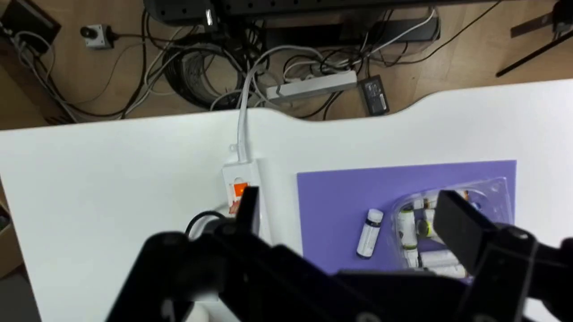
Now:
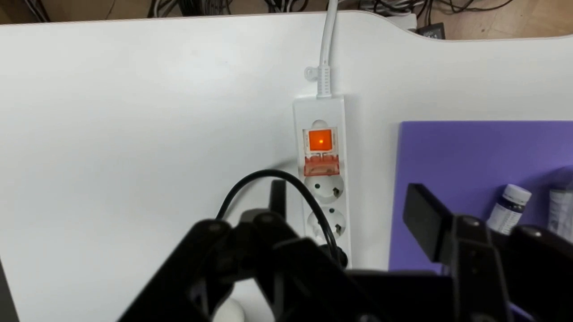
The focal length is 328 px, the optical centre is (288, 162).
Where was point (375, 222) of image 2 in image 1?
[290, 241]
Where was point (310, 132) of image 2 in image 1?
[235, 185]
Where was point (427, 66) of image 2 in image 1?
[307, 138]
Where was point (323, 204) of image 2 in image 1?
hidden
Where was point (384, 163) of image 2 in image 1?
[290, 201]
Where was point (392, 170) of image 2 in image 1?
[296, 205]
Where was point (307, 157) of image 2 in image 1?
[234, 201]
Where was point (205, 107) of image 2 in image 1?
[169, 172]
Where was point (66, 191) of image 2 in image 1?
[77, 235]
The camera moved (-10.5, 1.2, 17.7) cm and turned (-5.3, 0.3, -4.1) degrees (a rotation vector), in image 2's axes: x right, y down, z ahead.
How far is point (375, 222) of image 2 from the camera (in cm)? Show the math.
Same point in image 1: (290, 241)
Lens distortion: small
Without the rotation = (290, 241) rotated by (5.3, -0.3, 4.1) degrees = (284, 209)
Shift in x = 284 - 375 = -91 px
Pixels from centre = 284 - 288 = -4 px
Depth = (focal length * move right - pixels from centre * move ahead) / shift = (328 * (-10.5) - (-4) * 17.7) / (-91) = (-3444 - (-70.8)) / (-91) = -3373.2 / (-91) = 37.1 cm
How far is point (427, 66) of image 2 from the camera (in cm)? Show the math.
Same point in image 1: (307, 138)
Lens distortion: small
Without the rotation = (307, 138) rotated by (5.3, -0.3, 4.1) degrees = (308, 109)
Shift in x = 308 - 427 = -119 px
Pixels from centre = 308 - 288 = 20 px
Depth = (focal length * move right - pixels from centre * move ahead) / shift = (328 * (-10.5) - 20 * 17.7) / (-119) = (-3444 - 354) / (-119) = -3798 / (-119) = 31.9 cm
